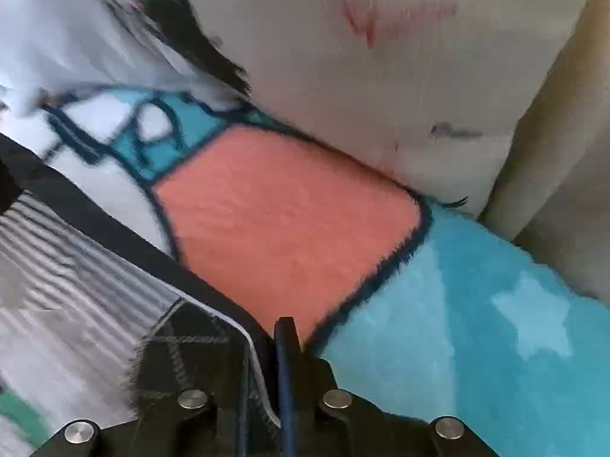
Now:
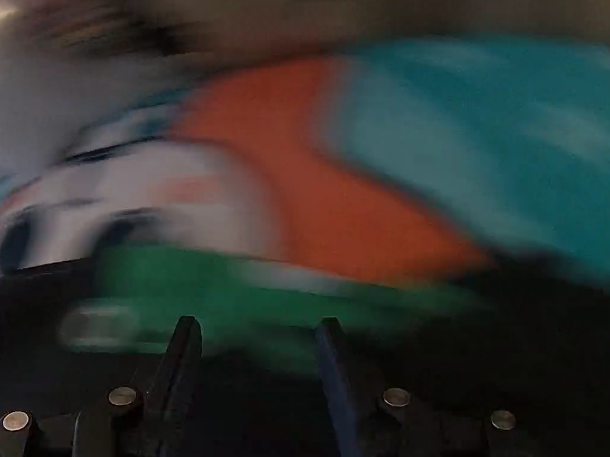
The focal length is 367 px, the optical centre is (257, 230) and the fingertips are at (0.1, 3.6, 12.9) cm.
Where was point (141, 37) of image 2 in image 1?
[178, 34]
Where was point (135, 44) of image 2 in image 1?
[167, 35]
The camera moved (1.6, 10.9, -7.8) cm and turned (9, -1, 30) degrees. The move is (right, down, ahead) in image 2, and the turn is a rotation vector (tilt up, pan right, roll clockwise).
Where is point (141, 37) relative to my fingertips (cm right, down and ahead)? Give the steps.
In image 1: (178, 34)
Lens distortion: too large to triangulate
Depth by eye: about 24.9 cm
Right of the camera: about -9.1 cm
Down from the camera: about -15.2 cm
From the fingertips = (right, down, depth) - fingertips = (-9.1, -15.2, 24.9) - (0.1, 3.6, 12.9) = (-9.2, -18.8, 12.0) cm
Would the fingertips close on that exact spot? no
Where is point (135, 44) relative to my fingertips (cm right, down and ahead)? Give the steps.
In image 1: (167, 35)
Lens distortion: too large to triangulate
Depth by eye: about 26.2 cm
Right of the camera: about -10.0 cm
Down from the camera: about -15.3 cm
From the fingertips = (right, down, depth) - fingertips = (-10.0, -15.3, 26.2) - (0.1, 3.6, 12.9) = (-10.1, -18.9, 13.3) cm
Would the fingertips close on that exact spot? no
